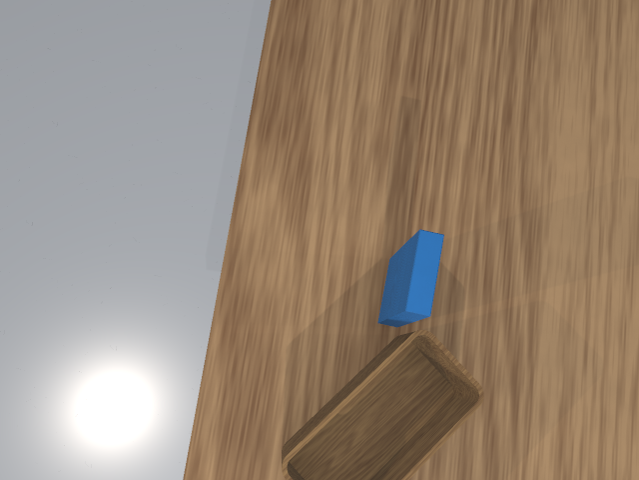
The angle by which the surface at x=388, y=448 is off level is 0 degrees.
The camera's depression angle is 78 degrees.
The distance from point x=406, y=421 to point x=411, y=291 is 17 cm.
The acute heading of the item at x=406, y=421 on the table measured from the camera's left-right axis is 43 degrees.
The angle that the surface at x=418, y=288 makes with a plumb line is 90 degrees.
